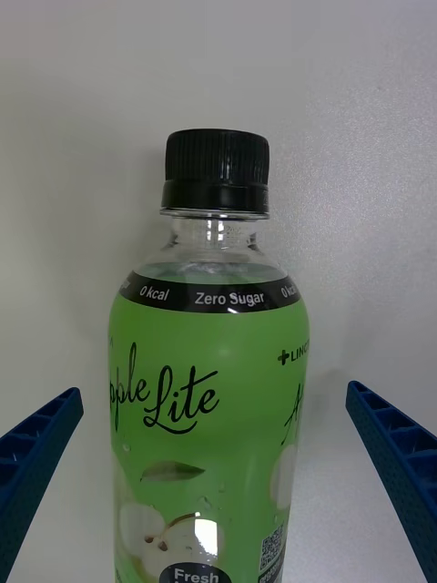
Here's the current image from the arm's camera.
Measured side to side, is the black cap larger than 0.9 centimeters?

yes

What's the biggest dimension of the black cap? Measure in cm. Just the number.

3

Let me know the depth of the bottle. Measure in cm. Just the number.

9

